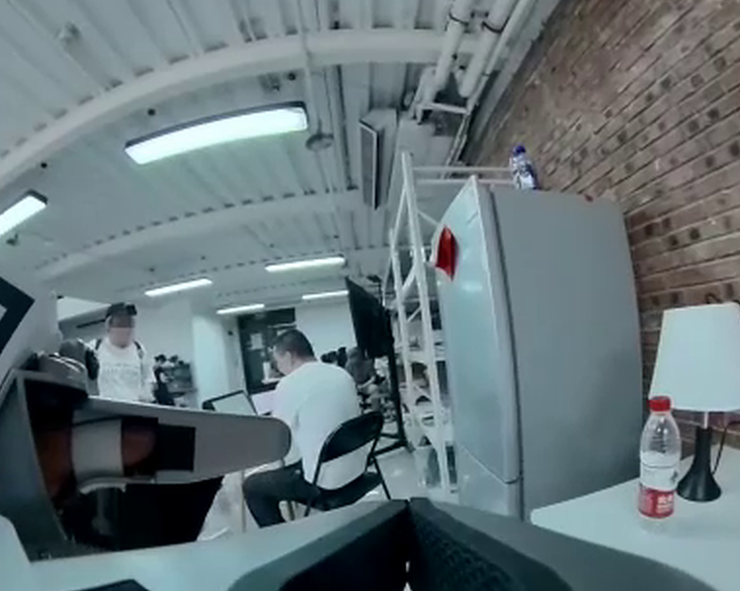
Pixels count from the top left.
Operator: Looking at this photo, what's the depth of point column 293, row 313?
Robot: 4.56 metres
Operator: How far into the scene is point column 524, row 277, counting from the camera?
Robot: 0.71 metres
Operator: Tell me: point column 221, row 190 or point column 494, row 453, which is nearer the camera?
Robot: point column 494, row 453
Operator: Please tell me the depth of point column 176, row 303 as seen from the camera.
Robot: 4.93 metres
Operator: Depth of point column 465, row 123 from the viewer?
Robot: 1.85 metres
